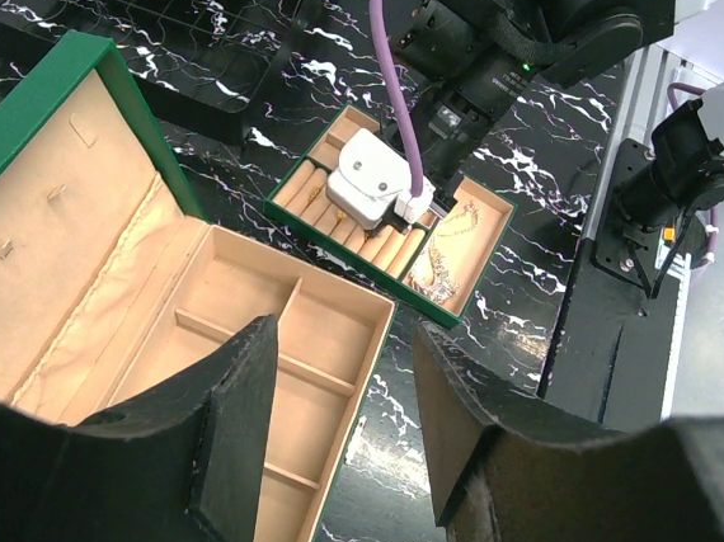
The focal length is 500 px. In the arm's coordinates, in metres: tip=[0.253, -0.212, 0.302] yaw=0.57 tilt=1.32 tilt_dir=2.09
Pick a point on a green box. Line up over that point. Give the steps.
Green box: pixel (349, 118)
Spot straight below the gripper: (284, 442)
Offset right in the picture ≈ 0.047 m
Offset up in the picture ≈ 0.337 m
Picture right, in the arm's axes = (cos(yaw), sin(yaw)) = (cos(0.57), sin(0.57)) = (0.842, 0.540)
Picture up, in the arm's axes = (-sin(yaw), cos(yaw)) = (-0.540, 0.842)
Move = offset right × picture right + offset up × picture up = 0.047 × (0.842, 0.540) + 0.337 × (-0.540, 0.842) = (-0.142, 0.309) m
Goal = tip + move = (0.253, -0.212) + (-0.142, 0.309) = (0.111, 0.097) m
Length of the move = √((-0.142)² + 0.309²) = 0.340 m
Already lined up (within 0.02 m)? 0.340 ≥ 0.02, so no
